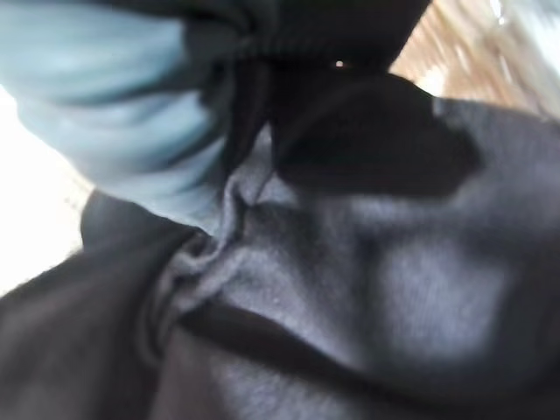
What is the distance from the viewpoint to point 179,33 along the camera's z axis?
0.227ft

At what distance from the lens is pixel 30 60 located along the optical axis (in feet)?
0.21

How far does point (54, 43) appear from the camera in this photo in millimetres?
63

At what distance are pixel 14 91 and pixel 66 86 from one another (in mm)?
18

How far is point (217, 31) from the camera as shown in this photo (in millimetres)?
75

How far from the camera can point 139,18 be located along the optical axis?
0.210 ft

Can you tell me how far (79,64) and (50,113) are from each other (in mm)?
21

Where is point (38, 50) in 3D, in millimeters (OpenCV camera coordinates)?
(-53, -40, 63)

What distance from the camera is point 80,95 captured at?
74 mm

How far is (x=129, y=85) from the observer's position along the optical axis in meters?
0.07

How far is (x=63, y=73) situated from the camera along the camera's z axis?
69 millimetres

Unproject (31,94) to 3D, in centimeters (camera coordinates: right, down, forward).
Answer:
(-6.3, -3.5, 7.4)

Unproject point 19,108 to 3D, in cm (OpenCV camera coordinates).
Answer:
(-7.2, -3.3, 8.0)

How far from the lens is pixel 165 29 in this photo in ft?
0.22
